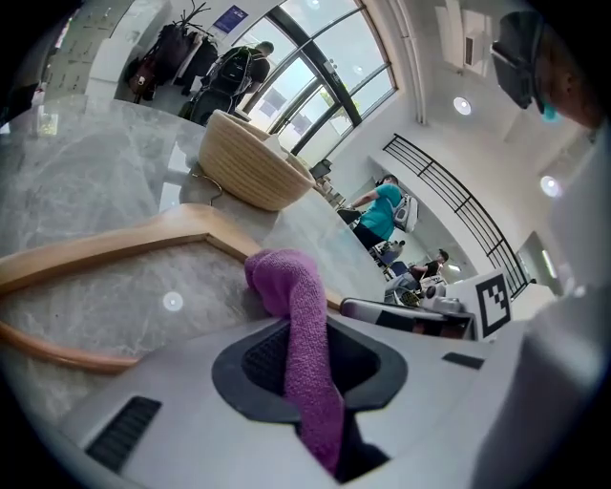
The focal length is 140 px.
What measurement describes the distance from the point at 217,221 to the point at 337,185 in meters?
5.07

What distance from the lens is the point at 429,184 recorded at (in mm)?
3220

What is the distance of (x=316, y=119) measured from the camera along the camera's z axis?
2850mm

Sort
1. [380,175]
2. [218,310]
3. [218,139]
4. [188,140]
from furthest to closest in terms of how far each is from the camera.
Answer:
[380,175], [188,140], [218,139], [218,310]

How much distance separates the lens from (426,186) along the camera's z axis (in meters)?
3.23

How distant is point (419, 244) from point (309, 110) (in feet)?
18.69

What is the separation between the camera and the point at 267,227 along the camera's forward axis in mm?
227

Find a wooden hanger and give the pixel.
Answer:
(125, 244)

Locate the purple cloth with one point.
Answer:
(291, 287)

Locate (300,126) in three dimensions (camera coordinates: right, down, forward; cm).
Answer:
(-10.4, -279.7, 284.5)

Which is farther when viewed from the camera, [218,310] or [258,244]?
[258,244]

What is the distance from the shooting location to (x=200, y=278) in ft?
0.35

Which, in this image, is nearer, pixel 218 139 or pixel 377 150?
pixel 218 139

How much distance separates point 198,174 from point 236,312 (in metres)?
0.21

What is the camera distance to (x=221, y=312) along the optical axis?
0.342ft

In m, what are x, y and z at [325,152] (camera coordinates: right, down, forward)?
(0.593, -2.700, 3.762)

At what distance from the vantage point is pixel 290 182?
208 mm

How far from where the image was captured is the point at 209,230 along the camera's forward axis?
13.0 centimetres

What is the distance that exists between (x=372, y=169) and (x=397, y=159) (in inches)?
43.08
